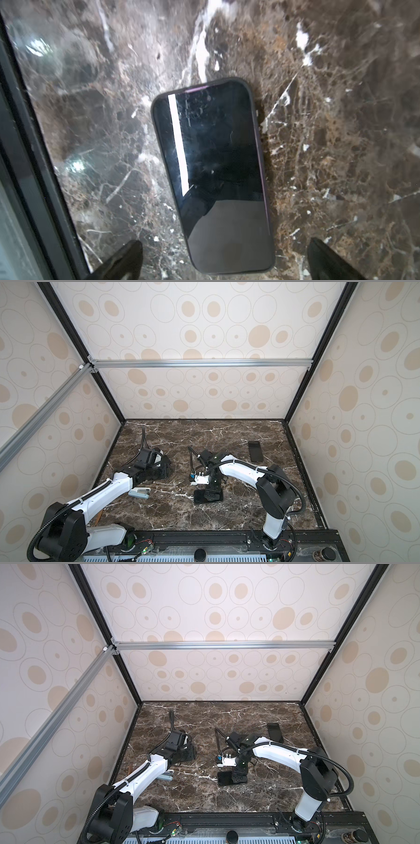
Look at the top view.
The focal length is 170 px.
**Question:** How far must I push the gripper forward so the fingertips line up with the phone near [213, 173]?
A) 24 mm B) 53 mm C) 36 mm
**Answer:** B)

